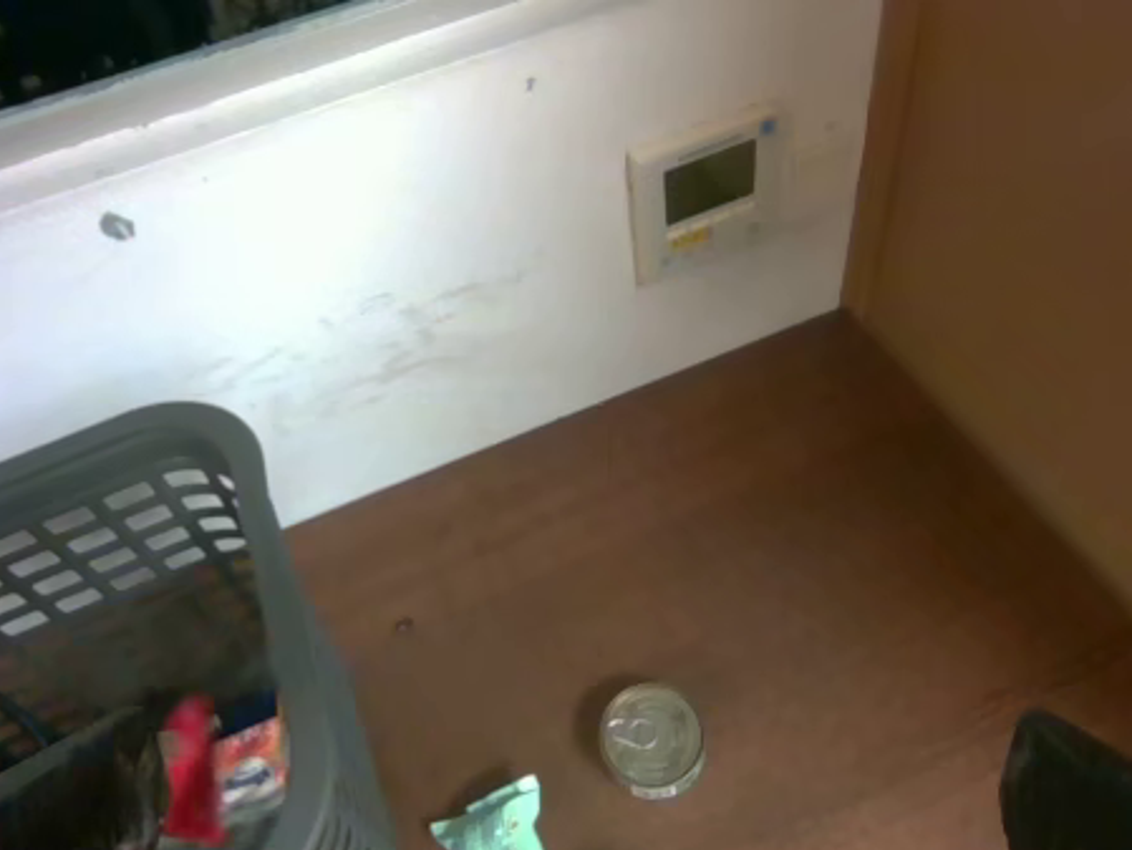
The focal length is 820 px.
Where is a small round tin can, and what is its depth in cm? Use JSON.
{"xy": [651, 720], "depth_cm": 58.9}
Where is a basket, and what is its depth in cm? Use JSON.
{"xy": [84, 576], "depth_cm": 52.6}
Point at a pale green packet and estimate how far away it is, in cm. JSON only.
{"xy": [487, 836], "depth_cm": 53.7}
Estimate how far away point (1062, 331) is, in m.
0.602
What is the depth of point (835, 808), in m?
0.569
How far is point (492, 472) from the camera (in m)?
0.775
